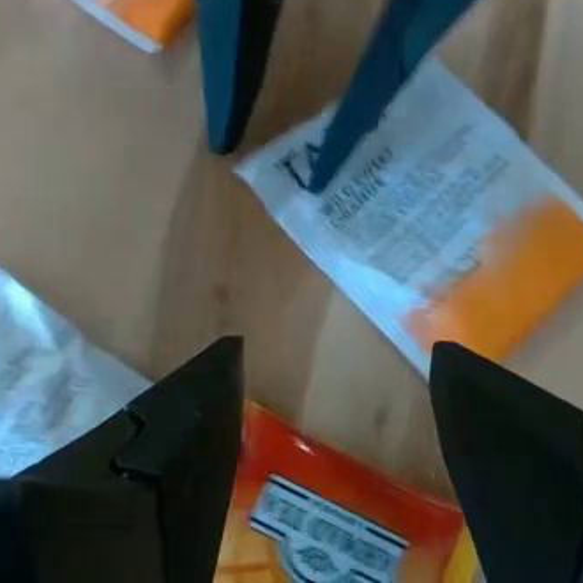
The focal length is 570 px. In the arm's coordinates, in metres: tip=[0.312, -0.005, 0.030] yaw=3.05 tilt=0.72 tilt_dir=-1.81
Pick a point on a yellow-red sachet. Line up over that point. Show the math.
Yellow-red sachet: at (310, 516)
Where the gripper would land: (326, 391)
Gap right in the image ≈ -0.005 m
Gap up in the image ≈ -0.027 m
Image right, in the arm's axes = (cos(yaw), sin(yaw)) = (cos(3.05), sin(3.05)) = (-0.996, 0.091)
Image up, in the arm's axes = (-sin(yaw), cos(yaw)) = (-0.091, -0.996)
Move = gap right × image right + gap up × image up = -0.005 × (-0.996, 0.091) + (-0.027) × (-0.091, -0.996) = (0.007, 0.026) m
Target = tip + move = (0.312, -0.005) + (0.007, 0.026) = (0.319, 0.021) m
Length of the move = √(0.007² + 0.026²) = 0.027 m
Lined up to begin with (within 0.02 m)? 0.027 ≥ 0.02, so no
